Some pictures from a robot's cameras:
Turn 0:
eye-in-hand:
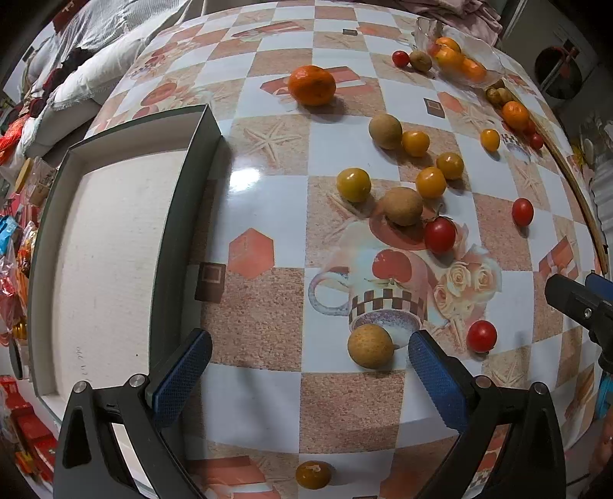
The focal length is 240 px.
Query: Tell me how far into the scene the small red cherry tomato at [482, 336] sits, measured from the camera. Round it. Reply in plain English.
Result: The distance between the lens and the small red cherry tomato at [482, 336] is 0.11 m.
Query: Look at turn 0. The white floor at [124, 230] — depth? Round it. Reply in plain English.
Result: In camera coordinates, the white floor at [124, 230] has a depth of 0.15 m.
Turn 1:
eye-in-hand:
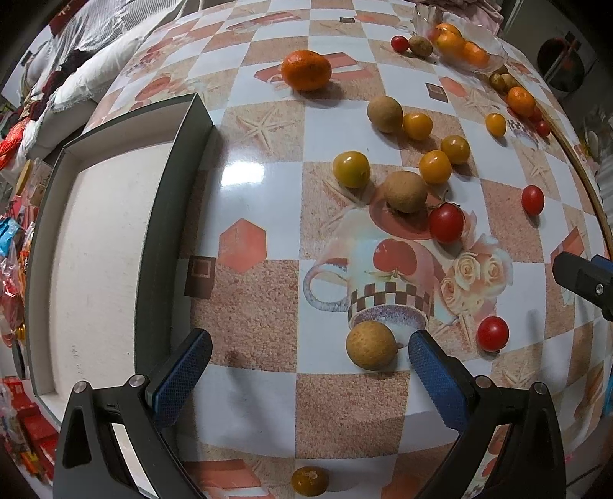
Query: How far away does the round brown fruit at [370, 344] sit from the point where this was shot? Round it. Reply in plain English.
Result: The round brown fruit at [370, 344] has a depth from the camera of 0.10 m.
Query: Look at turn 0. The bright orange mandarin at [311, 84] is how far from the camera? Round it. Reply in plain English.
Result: From the lens, the bright orange mandarin at [311, 84] is about 0.14 m away.
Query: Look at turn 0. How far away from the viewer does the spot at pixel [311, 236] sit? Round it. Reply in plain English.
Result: The spot at pixel [311, 236] sits 0.15 m from the camera.
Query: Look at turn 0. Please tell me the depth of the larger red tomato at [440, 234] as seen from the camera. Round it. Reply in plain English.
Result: From where the picture was taken, the larger red tomato at [440, 234] is about 0.13 m away.
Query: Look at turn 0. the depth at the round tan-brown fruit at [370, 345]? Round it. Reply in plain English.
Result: Along the camera's viewing axis, the round tan-brown fruit at [370, 345] is 0.12 m out.
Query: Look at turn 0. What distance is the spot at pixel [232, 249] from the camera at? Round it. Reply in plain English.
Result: Seen from the camera, the spot at pixel [232, 249] lies at a depth of 0.14 m.
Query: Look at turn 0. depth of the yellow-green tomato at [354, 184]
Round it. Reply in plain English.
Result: The camera is separated from the yellow-green tomato at [354, 184] by 0.13 m.
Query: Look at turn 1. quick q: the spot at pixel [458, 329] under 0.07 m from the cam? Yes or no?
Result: No
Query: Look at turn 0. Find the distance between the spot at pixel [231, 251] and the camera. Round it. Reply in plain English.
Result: The camera is separated from the spot at pixel [231, 251] by 0.14 m.
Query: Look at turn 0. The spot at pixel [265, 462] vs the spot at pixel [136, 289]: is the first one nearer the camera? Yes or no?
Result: Yes
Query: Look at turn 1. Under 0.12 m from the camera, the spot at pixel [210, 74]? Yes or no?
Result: No
